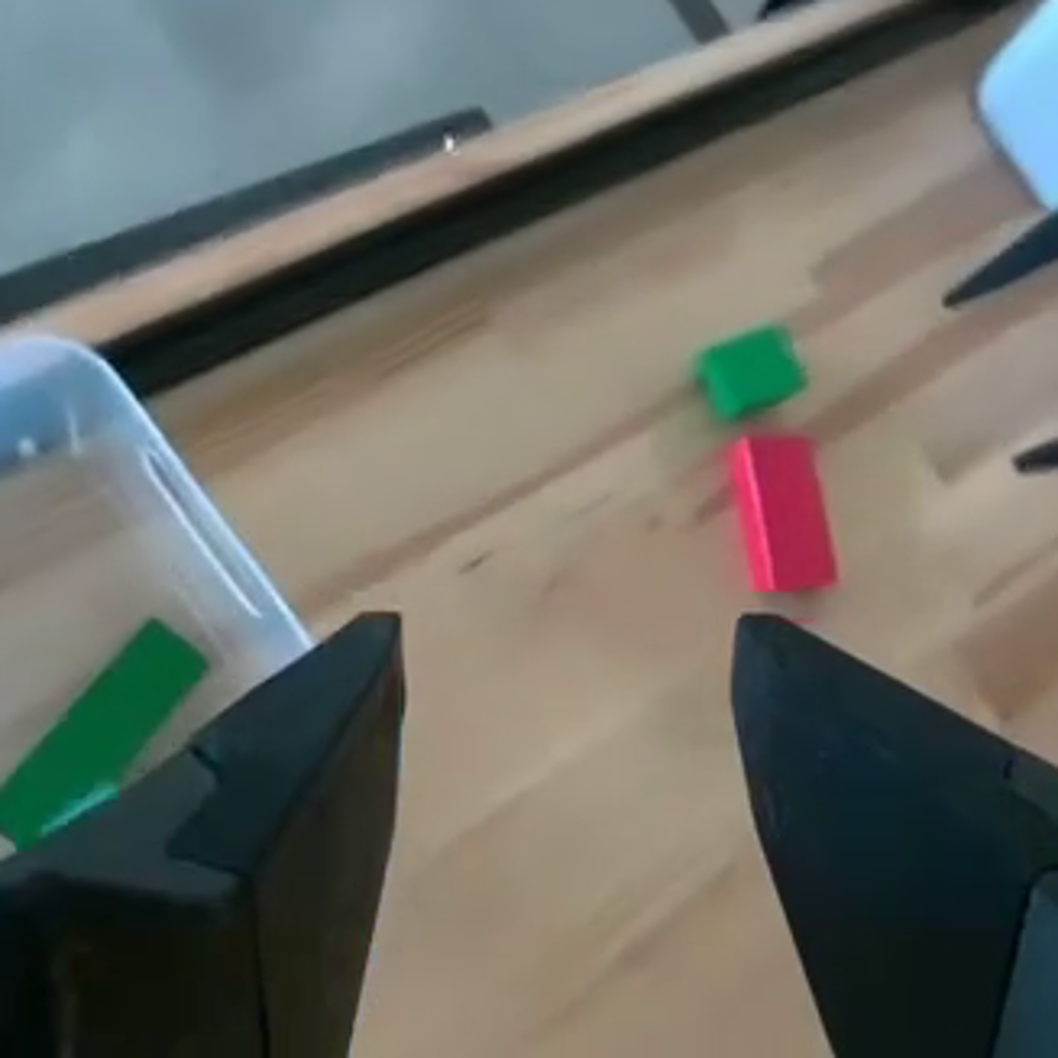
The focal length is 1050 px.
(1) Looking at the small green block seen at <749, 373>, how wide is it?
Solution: 4.2 centimetres
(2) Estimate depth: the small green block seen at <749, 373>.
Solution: 41.8 centimetres
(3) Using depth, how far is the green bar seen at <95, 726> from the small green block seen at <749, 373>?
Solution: 27.2 centimetres
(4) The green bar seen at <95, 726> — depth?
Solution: 32.6 centimetres
